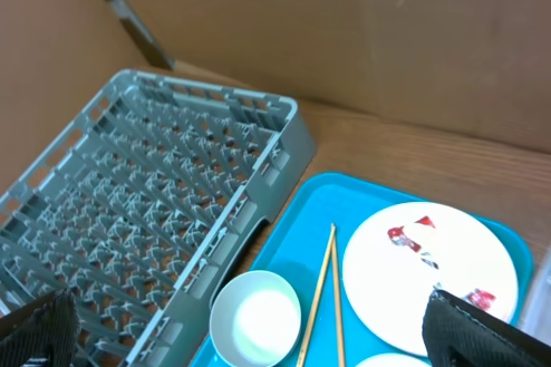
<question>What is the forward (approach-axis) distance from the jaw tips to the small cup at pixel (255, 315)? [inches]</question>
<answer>11.5 inches.</answer>
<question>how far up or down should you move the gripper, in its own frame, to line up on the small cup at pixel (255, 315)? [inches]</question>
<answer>Down by 11.8 inches.</answer>
